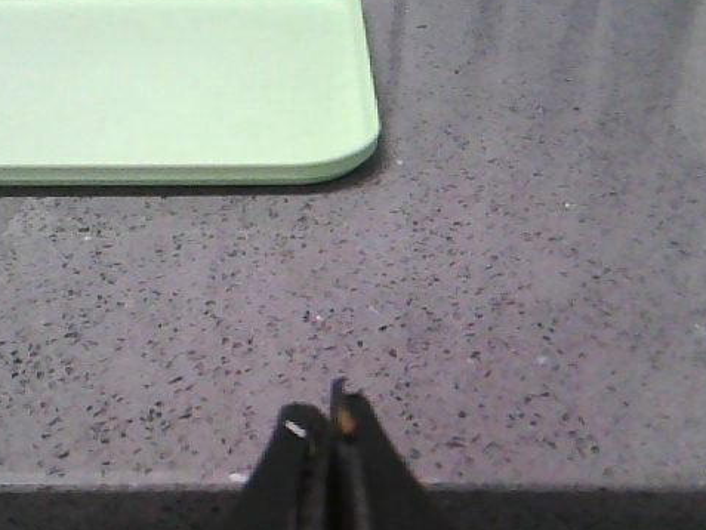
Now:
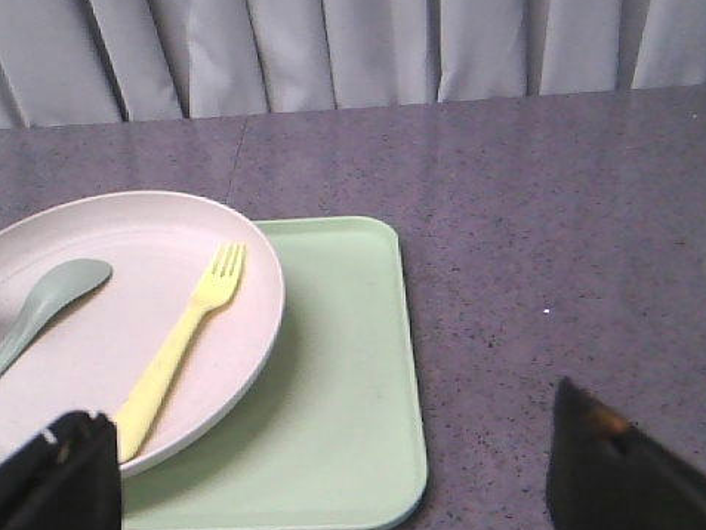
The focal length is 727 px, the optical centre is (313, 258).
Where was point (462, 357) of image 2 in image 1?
[425, 79]
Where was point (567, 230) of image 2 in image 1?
[544, 6]
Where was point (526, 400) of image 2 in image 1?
[494, 106]
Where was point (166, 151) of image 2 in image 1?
out of view
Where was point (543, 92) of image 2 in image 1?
out of view
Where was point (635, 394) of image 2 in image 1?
[616, 103]
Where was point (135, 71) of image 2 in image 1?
out of view
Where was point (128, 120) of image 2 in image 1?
out of view
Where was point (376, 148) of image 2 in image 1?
out of view
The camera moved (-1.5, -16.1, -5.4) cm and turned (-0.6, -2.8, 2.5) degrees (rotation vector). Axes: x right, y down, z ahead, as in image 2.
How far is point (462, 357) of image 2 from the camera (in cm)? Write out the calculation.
In image 1: (425, 79)
Lens distortion: small
Corrected for the turn = (425, 79) rotated by (0.6, 2.8, -2.5) degrees = (454, 64)
Shift in y = 64 − 357 = -293 px
Pixels from centre = 64 − 258 = -194 px
Depth = (focal length × move down − pixels from centre × move ahead) ÷ shift = (727 × (-16.1) − (-194) × (-5.4)) ÷ (-293) = (-11704.7 − 1047.6) ÷ (-293) = -12752.3 ÷ (-293) = 43.5 cm
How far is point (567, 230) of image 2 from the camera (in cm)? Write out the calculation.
In image 1: (544, 6)
Lens distortion: small
Corrected for the turn = (544, 6) rotated by (0.6, 2.8, -2.5) degrees = (573, -18)
Shift in y = -18 − 230 = -248 px
Pixels from centre = -18 − 258 = -276 px
Depth = (focal length × move down − pixels from centre × move ahead) ÷ shift = (727 × (-16.1) − (-276) × (-5.4)) ÷ (-248) = (-11704.7 − 1490.4) ÷ (-248) = -13195.1 ÷ (-248) = 53.2 cm
